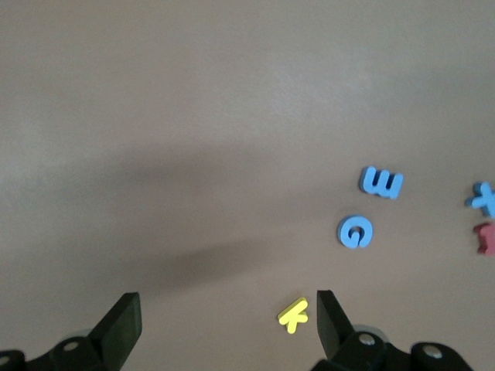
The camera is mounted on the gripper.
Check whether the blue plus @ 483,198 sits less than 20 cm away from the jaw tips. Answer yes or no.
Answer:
no
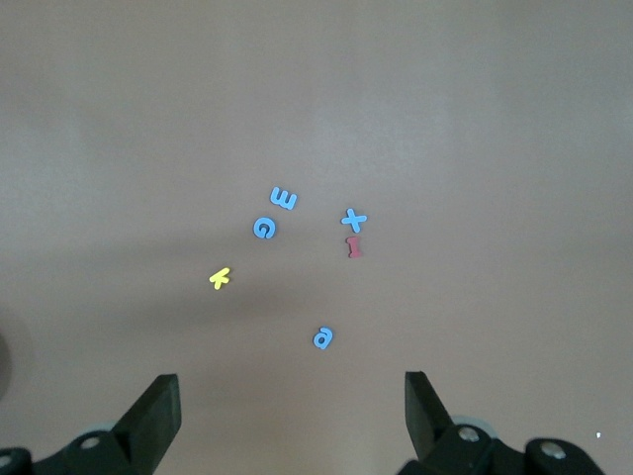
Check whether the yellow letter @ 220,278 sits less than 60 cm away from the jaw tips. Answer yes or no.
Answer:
yes
